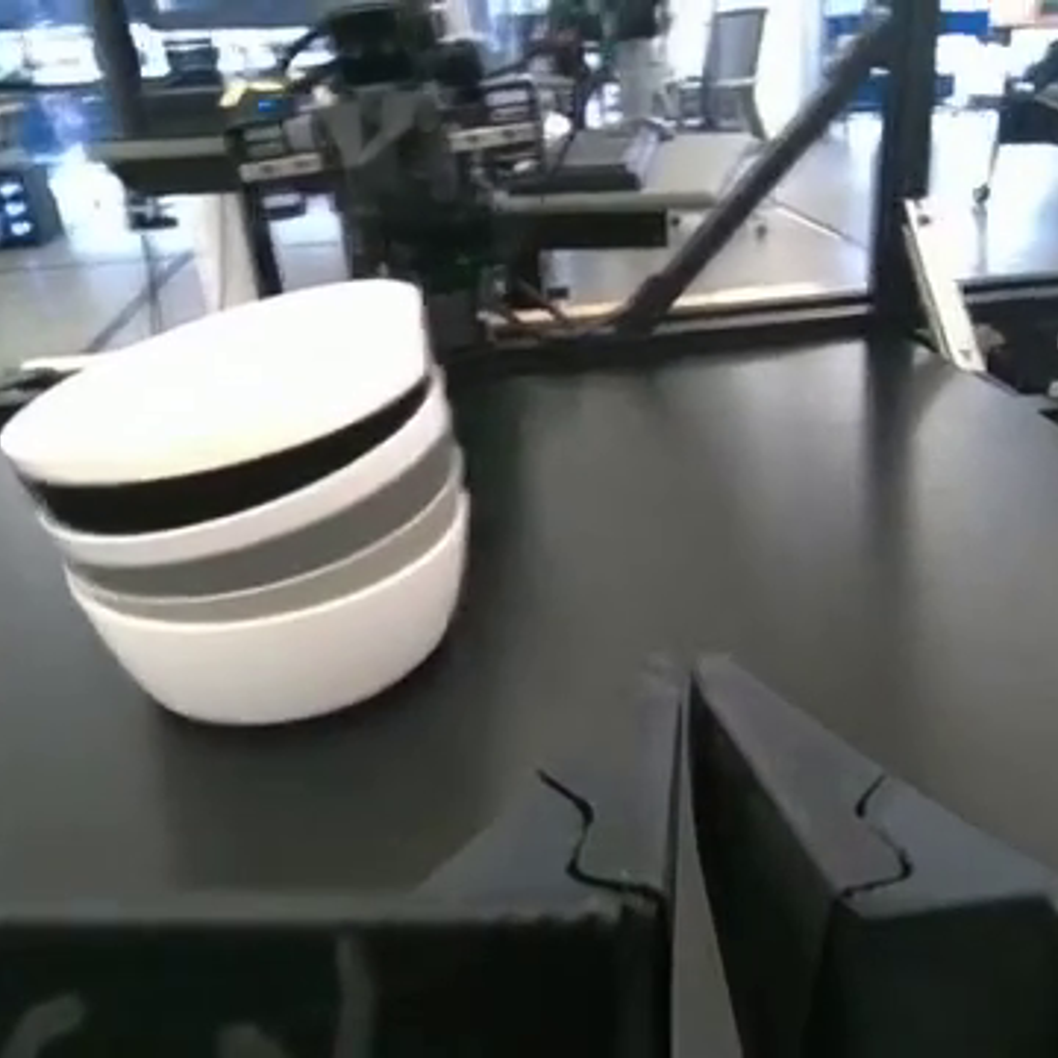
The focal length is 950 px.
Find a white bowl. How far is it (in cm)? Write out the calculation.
Position in the image: (271, 671)
Opposite edges: (124, 668), (456, 593)
Size in pixels = sqrt((456 - 124)^2 + (668 - 593)^2) = 340 px
Physical size ≈ 13.0 cm
Depth = focal length * physical size / size in pixels = 950 * 13.0 / 340 = 36.3 cm
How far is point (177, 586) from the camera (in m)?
0.33
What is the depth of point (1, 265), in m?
5.33
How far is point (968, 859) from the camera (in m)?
0.06
